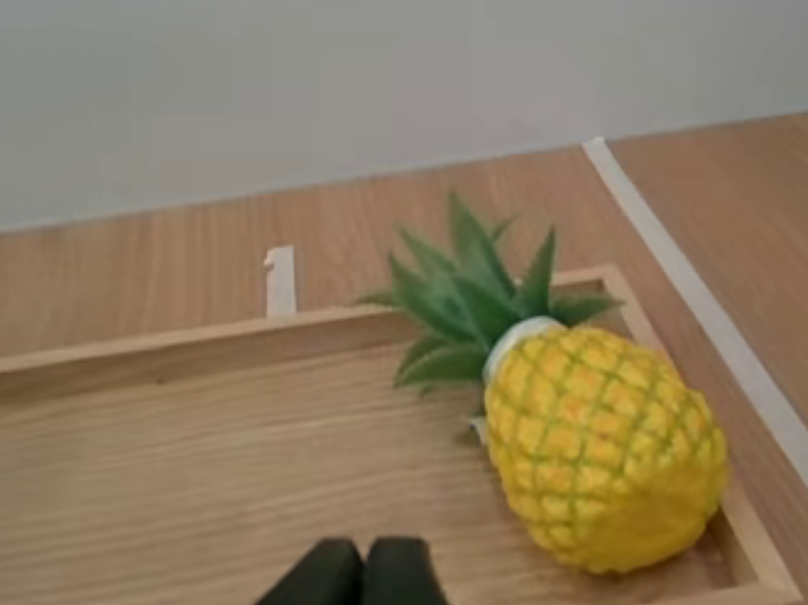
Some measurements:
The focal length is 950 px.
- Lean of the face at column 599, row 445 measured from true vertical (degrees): 53°
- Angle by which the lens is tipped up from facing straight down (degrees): 56°
